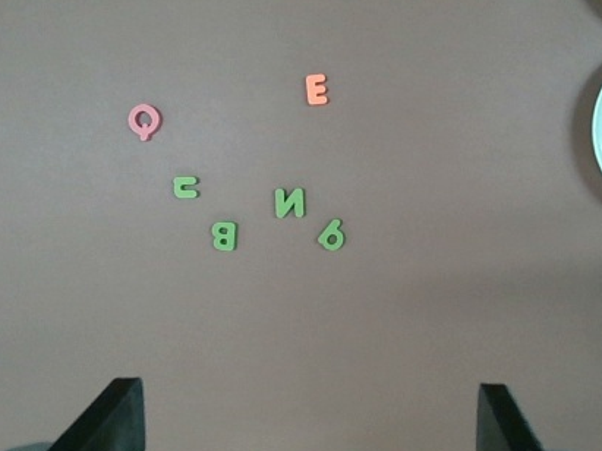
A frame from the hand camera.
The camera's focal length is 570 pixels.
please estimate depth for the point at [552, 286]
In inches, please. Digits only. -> 24.2
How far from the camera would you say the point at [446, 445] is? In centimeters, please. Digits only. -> 63.9
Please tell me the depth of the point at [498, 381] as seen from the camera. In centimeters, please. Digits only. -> 62.8
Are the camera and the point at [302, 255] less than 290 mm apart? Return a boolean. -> False
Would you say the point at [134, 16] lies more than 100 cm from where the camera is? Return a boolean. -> False
